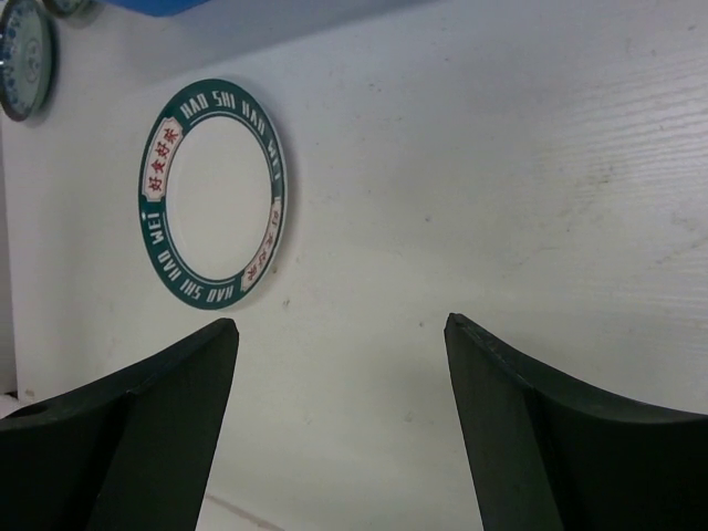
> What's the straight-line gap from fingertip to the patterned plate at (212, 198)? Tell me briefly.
Estimated at 24.9 centimeters.
